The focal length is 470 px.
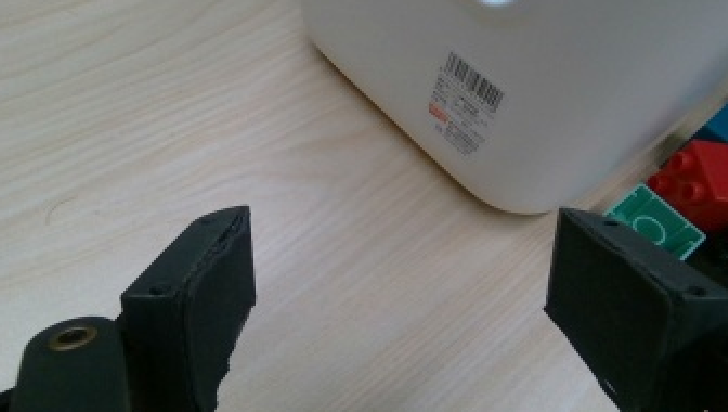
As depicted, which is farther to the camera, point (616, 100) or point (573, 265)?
point (616, 100)

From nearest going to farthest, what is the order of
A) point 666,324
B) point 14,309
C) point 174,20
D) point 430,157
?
point 666,324
point 14,309
point 430,157
point 174,20

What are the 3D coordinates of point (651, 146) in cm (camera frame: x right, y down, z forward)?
(14.4, -3.0, 23.5)

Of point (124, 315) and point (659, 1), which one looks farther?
point (659, 1)

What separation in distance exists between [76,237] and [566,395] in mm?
189

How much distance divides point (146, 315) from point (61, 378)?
0.51 inches

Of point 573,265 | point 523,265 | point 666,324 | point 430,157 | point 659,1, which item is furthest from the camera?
point 430,157

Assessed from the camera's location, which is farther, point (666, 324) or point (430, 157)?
point (430, 157)

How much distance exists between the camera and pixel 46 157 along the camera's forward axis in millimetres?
195

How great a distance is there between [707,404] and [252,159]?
17.7cm

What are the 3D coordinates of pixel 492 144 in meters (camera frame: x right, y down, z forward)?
(0.046, -0.022, 0.169)

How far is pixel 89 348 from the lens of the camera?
0.064 meters

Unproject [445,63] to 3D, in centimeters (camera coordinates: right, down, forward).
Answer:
(2.8, -4.9, 16.5)

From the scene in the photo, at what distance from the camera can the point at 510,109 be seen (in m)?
0.155

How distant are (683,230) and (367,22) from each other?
150mm

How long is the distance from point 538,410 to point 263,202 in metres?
0.129

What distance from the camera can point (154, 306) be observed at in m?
0.067

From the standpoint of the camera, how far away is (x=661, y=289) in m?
0.069

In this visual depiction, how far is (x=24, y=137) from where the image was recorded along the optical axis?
19.9cm

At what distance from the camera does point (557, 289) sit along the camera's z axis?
9.9 cm

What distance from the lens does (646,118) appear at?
16.2cm

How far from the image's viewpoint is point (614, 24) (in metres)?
0.122

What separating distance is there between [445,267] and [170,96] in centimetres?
14.8
